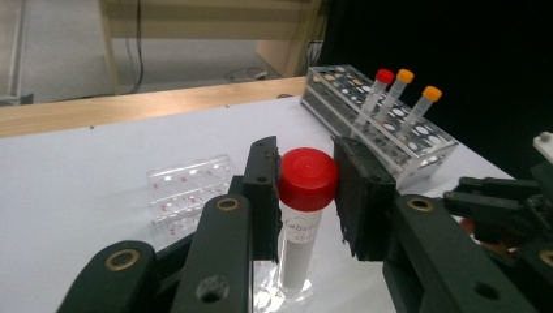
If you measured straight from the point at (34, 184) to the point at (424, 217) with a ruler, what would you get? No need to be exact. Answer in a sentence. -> From the point at (34, 184) to the point at (424, 217) it is 37 centimetres.
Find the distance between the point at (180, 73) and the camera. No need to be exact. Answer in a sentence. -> The distance between the lens and the point at (180, 73) is 188 centimetres.
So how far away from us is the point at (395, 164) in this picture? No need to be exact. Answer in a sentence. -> From where the picture was taken, the point at (395, 164) is about 38 centimetres away.
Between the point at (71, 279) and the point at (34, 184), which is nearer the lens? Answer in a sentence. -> Of the point at (34, 184) and the point at (71, 279), the camera is closer to the point at (71, 279).
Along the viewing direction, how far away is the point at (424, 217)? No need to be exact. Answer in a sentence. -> The point at (424, 217) appears at a camera distance of 7 centimetres.
